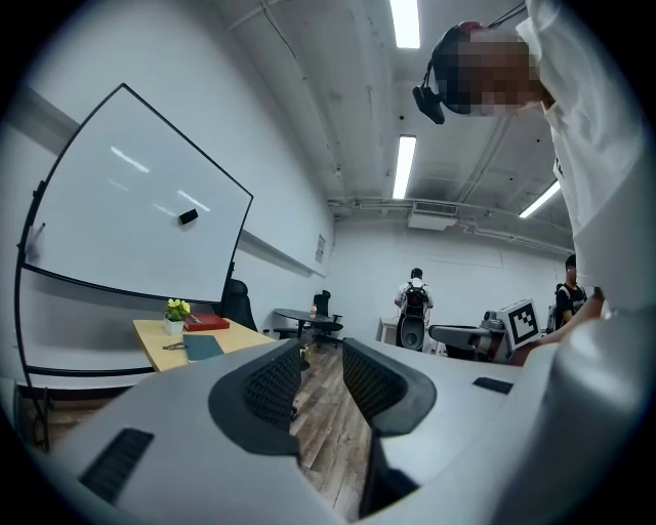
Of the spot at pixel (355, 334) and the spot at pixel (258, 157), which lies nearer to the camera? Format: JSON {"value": "spot at pixel (258, 157)"}
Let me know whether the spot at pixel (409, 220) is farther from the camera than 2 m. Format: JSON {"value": true}
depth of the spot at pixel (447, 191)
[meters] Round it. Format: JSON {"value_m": 2.5}
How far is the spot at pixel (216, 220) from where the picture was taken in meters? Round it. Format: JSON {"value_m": 0.9}
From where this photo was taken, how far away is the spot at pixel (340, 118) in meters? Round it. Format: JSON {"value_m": 1.7}
